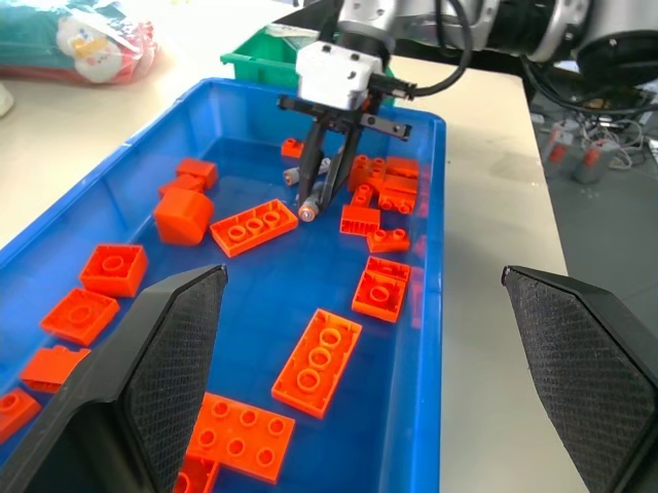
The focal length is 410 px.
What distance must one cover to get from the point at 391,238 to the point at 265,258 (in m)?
0.092

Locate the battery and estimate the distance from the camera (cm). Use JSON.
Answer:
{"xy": [308, 209], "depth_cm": 30.3}

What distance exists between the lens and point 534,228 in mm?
356

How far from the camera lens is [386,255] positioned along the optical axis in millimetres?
296

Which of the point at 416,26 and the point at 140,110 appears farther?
the point at 140,110

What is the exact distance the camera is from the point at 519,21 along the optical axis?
280 mm

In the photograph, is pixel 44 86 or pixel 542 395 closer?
pixel 542 395

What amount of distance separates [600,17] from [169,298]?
33.6 centimetres

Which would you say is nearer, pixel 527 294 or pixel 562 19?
pixel 527 294

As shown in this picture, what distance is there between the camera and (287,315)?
25.1cm

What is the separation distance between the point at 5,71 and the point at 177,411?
55.6cm

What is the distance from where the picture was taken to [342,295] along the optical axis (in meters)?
0.266

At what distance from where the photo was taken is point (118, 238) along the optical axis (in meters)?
0.274

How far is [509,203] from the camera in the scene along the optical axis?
0.377 m

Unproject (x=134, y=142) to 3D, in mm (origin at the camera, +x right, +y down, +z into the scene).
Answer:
(-135, -76, 278)

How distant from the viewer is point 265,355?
0.230 meters

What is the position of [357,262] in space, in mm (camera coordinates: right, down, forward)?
(20, 8, 288)

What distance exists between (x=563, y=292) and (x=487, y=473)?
0.534 feet
